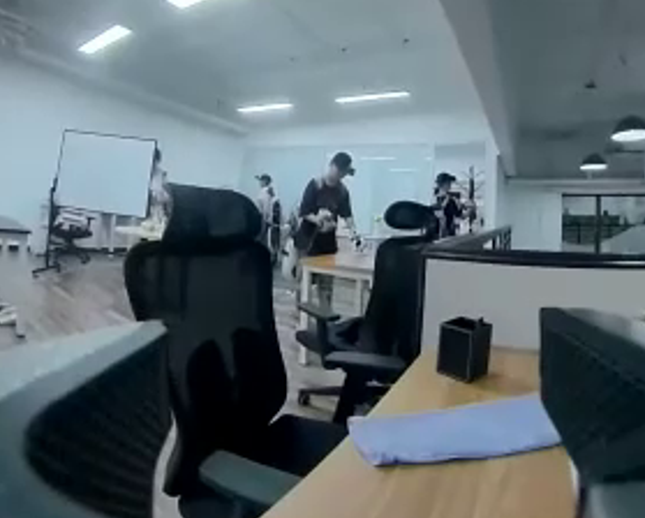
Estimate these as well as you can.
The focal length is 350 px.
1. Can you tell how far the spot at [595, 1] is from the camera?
234 cm.
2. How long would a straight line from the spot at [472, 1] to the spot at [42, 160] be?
542 cm.
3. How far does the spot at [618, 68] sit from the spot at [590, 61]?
56 cm.
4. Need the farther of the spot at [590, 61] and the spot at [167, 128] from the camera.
The spot at [167, 128].
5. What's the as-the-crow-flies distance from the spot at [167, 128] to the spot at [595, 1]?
620 cm.
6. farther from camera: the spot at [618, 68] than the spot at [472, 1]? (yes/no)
Yes.
